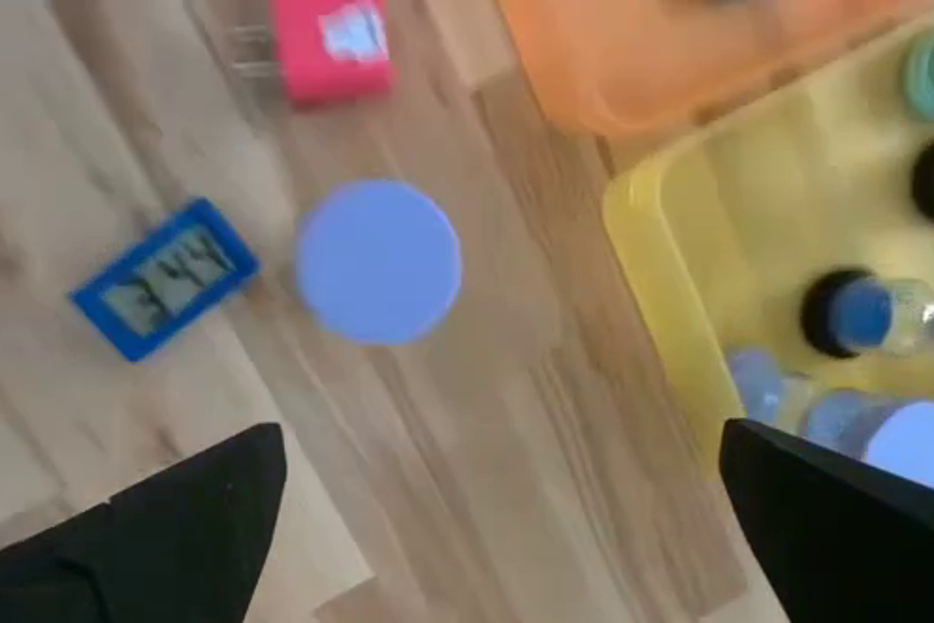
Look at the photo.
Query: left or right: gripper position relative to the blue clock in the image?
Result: right
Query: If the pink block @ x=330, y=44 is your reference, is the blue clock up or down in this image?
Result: down
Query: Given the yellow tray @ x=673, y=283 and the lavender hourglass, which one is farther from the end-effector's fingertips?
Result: yellow tray
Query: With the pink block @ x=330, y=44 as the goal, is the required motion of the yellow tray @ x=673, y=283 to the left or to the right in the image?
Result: left
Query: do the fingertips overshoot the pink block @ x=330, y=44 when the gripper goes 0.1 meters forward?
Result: nope
